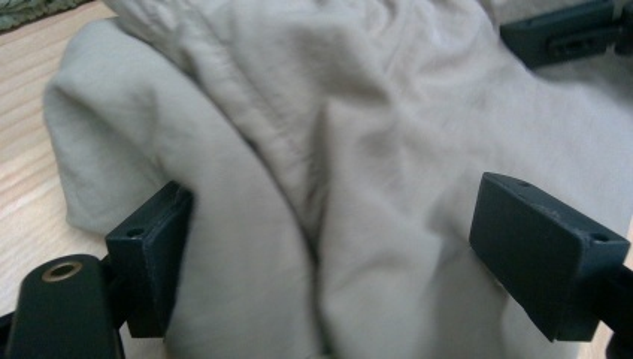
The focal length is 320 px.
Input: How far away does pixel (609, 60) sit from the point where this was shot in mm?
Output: 163mm
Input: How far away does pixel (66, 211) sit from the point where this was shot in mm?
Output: 85mm
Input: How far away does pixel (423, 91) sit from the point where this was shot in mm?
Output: 135mm
